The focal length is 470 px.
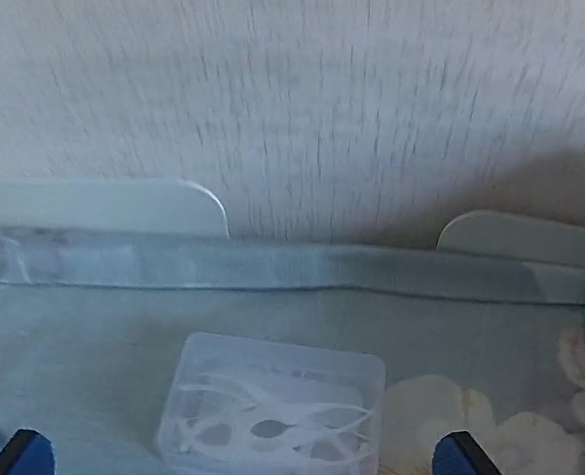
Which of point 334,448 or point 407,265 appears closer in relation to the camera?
point 334,448

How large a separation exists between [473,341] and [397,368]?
40 millimetres

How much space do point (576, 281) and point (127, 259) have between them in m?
0.233

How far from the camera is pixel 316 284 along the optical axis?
222 millimetres

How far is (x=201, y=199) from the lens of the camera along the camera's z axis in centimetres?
22.1

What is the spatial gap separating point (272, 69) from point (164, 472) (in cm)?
16.1

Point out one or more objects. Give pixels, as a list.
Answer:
- clear plastic floss-pick case [274, 423]

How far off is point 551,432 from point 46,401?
22.6cm

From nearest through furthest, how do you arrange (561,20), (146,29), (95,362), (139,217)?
(561,20) < (146,29) < (95,362) < (139,217)

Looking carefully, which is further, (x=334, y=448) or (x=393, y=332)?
(x=393, y=332)

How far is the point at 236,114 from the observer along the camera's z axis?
18.8cm

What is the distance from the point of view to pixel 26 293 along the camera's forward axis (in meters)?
0.222

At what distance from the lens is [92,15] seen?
157mm

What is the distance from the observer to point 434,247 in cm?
22.4

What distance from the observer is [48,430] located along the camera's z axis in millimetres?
169

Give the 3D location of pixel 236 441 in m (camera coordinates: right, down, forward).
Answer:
(-0.021, 0.078, 0.168)

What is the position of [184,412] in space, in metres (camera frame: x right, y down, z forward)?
(-0.043, 0.070, 0.175)

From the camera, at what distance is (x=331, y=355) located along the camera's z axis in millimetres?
196
